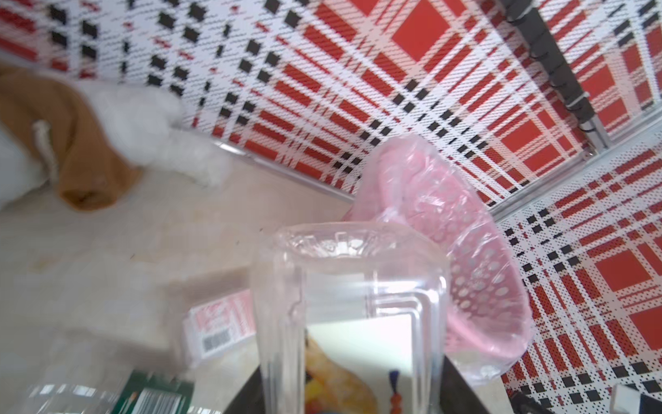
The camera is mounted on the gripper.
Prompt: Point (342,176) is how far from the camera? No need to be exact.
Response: The distance from the camera to point (342,176) comes out to 68 centimeters.

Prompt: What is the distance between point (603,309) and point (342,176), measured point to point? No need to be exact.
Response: Point (342,176) lies at a distance from point (603,309) of about 65 centimeters.

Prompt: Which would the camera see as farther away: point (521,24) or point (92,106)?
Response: Of point (521,24) and point (92,106), the more remote from the camera is point (521,24).

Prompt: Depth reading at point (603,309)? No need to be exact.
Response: Point (603,309) lies at roughly 54 centimeters from the camera.

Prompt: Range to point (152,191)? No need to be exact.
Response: From the lens, point (152,191) is about 40 centimeters away.

